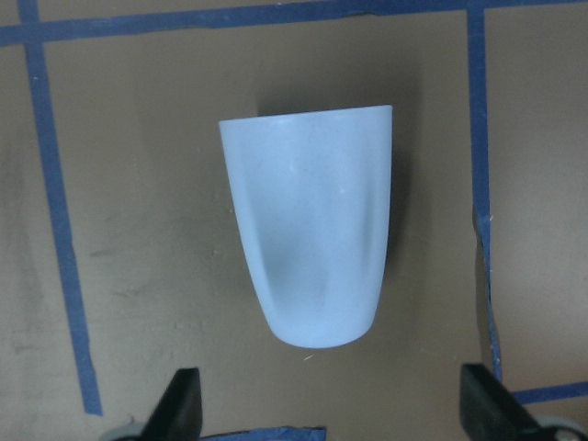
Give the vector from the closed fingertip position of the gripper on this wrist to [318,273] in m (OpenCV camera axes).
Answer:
(-0.003, -0.038, 0.005)

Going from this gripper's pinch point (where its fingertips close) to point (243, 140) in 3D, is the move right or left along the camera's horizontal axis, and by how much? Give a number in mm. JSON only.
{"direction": "left", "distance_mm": 31}

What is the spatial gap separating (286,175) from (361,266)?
0.05m

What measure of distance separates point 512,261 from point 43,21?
0.26 meters

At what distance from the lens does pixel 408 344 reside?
0.24 meters

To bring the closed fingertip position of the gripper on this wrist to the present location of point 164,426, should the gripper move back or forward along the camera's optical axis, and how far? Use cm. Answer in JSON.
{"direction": "back", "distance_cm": 4.9}

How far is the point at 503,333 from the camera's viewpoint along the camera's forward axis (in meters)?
0.24

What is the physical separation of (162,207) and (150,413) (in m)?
0.11

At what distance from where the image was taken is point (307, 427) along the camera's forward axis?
0.24 m

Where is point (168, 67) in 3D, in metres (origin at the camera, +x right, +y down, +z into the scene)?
(-0.060, -0.073, 0.201)

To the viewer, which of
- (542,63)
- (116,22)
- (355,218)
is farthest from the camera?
(542,63)

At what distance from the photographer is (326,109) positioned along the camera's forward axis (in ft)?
0.69

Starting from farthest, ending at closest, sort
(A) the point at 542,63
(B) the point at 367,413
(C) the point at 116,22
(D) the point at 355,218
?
(B) the point at 367,413, (A) the point at 542,63, (C) the point at 116,22, (D) the point at 355,218

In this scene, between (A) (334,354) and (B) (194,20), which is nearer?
(B) (194,20)

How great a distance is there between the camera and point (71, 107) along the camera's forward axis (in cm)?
20.0

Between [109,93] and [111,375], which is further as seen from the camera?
[111,375]

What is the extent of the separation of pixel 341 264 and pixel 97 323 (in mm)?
135

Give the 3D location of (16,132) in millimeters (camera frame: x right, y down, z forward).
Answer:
(-131, -42, 200)

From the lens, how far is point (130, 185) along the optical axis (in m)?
0.21

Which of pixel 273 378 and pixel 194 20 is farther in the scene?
pixel 273 378

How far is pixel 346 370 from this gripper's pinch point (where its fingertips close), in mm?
82

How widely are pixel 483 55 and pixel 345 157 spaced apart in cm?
11.5

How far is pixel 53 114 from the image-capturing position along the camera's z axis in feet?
0.66

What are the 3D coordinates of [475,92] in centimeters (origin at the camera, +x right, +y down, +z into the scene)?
(9.2, -6.6, 21.7)

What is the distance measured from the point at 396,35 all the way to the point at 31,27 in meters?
0.17

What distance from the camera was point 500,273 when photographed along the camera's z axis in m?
0.23

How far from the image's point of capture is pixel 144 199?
210 millimetres
